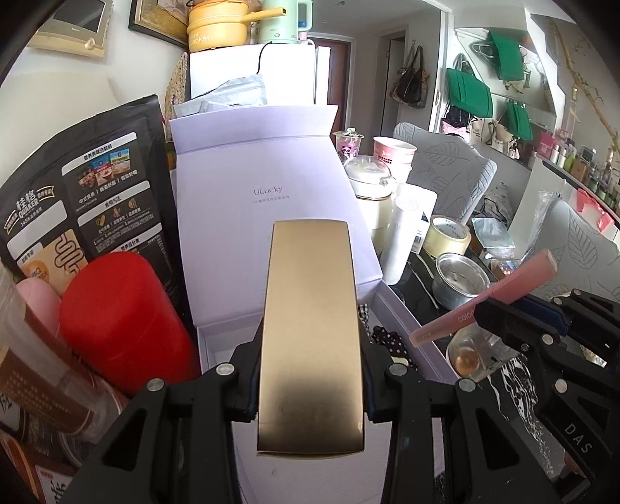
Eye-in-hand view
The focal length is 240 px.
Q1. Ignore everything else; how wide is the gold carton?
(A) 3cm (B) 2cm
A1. (A)

